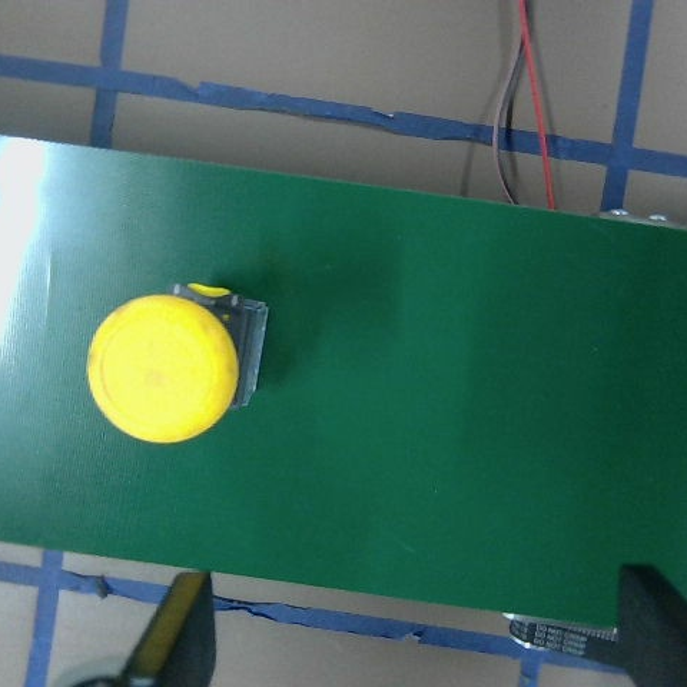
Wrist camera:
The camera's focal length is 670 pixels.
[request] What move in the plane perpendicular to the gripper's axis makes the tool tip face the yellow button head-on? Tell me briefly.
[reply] Jog 67 mm to the left and 49 mm up.
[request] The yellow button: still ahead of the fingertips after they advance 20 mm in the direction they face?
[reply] Yes
